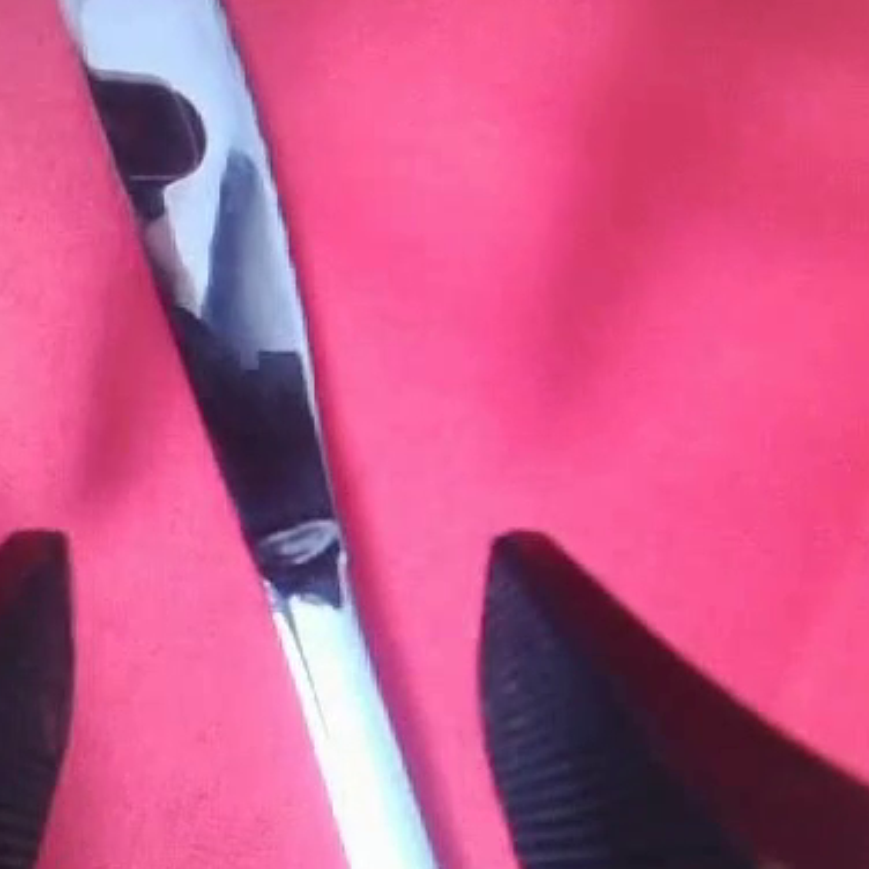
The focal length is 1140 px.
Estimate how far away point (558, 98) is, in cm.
13.7
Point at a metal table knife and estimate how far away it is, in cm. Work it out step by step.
Position in the image: (142, 8)
Opposite edges: (182, 354), (300, 314)
Span in the image = sqrt((300 - 182)**2 + (354 - 314)**2) = 125 px
Real span ~ 1.5 cm
Depth = focal length * real span / span in the image = 1140 * 1.5 / 125 = 13.7 cm
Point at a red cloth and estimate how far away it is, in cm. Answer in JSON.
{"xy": [634, 82], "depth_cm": 13.8}
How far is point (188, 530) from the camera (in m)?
0.137
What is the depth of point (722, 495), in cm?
14.8
